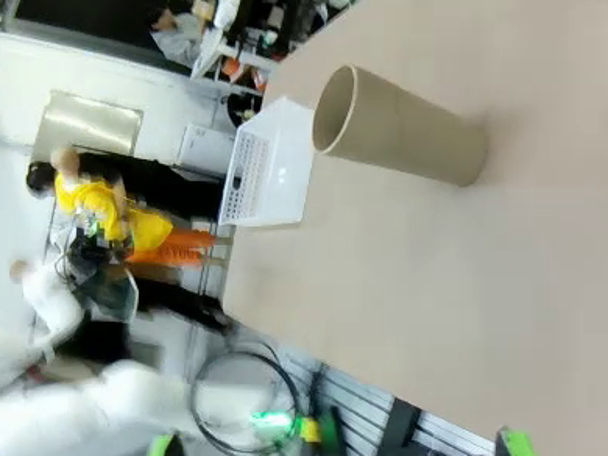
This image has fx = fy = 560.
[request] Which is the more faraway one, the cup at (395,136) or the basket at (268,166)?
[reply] the basket
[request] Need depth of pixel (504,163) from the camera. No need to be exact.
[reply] about 20 inches
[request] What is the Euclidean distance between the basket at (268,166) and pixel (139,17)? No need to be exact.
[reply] about 147 inches
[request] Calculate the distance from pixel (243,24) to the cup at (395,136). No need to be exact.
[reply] about 111 inches
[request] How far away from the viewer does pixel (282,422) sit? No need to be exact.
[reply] about 42 inches
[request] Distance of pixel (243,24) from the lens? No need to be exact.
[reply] about 120 inches
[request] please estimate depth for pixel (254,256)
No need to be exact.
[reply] about 44 inches
